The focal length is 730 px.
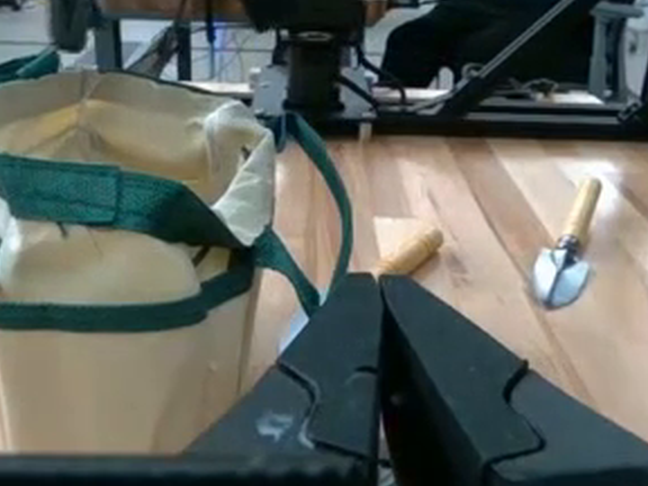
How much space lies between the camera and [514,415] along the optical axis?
66mm

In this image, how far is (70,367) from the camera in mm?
247

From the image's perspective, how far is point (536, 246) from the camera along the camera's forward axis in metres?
0.55

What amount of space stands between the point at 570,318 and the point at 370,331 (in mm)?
416

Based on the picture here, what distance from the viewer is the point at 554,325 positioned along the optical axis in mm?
461

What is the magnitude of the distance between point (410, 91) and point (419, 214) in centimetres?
27.0

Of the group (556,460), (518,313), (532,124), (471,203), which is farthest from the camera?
(532,124)

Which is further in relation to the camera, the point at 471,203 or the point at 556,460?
the point at 471,203

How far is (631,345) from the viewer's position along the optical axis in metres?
0.45

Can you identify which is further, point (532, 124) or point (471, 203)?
point (532, 124)

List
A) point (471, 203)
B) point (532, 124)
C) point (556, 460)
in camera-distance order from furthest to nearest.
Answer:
point (532, 124), point (471, 203), point (556, 460)

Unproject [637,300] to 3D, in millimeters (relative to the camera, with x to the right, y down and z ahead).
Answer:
(209, 38, 491)

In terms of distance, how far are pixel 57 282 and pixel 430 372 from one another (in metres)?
0.18

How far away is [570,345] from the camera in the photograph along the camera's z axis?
44.3 cm

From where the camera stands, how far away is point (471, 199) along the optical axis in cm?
62.6

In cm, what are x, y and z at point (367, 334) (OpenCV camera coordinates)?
(0.5, 1.0, 8.4)

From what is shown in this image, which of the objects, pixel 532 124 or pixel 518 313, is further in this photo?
pixel 532 124

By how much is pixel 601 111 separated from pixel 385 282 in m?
0.78

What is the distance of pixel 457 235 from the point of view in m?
0.56

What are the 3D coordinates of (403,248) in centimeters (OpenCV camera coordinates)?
(5.5, 0.3, 51.2)

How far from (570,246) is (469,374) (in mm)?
488

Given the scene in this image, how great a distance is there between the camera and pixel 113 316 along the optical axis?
0.788ft

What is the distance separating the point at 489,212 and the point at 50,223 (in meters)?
0.44
